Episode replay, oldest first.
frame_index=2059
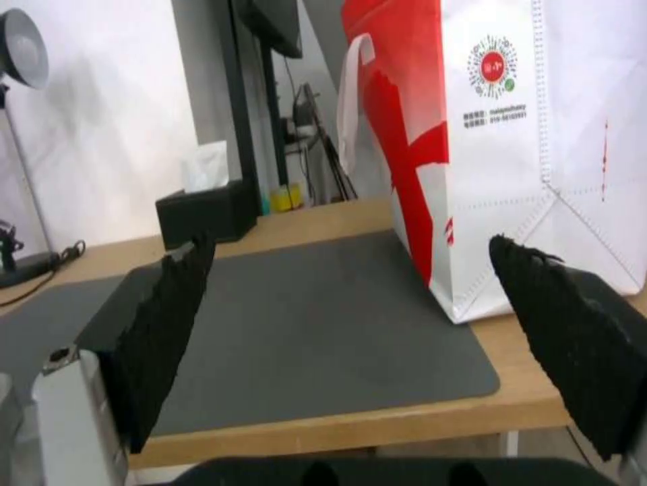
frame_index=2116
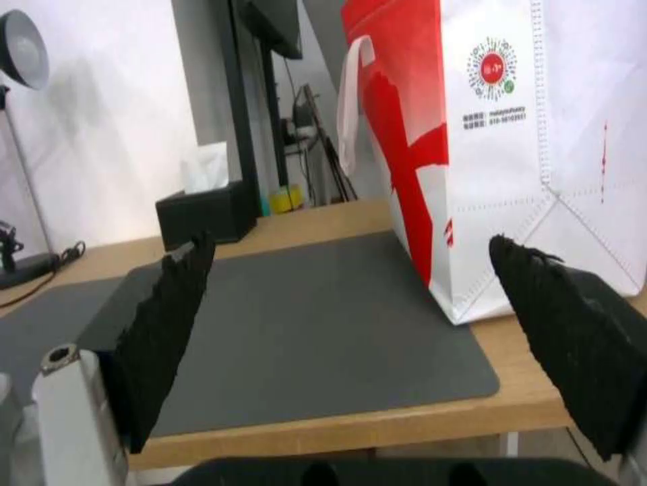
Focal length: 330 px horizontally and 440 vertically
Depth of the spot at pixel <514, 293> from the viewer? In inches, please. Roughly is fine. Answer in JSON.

{"result_in": 4}

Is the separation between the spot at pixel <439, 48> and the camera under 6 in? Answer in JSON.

{"result": false}

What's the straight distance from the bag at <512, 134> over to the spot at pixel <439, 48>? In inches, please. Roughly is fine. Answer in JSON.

{"result_in": 4}

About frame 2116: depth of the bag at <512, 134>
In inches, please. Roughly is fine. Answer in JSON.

{"result_in": 12}

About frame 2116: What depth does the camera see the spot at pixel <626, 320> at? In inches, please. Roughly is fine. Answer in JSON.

{"result_in": 3}

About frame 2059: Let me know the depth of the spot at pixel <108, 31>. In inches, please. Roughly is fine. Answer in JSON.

{"result_in": 34}

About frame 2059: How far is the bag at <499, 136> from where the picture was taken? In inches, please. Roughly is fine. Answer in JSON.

{"result_in": 13}

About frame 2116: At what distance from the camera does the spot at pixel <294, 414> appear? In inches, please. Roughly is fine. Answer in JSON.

{"result_in": 12}

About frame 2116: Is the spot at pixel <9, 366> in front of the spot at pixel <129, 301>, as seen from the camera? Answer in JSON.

{"result": false}

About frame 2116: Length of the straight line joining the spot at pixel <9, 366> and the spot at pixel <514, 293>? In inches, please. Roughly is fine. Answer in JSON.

{"result_in": 25}

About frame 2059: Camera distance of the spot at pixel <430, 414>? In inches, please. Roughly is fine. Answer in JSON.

{"result_in": 11}

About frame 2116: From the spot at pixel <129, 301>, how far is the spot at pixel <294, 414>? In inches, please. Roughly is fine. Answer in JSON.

{"result_in": 10}

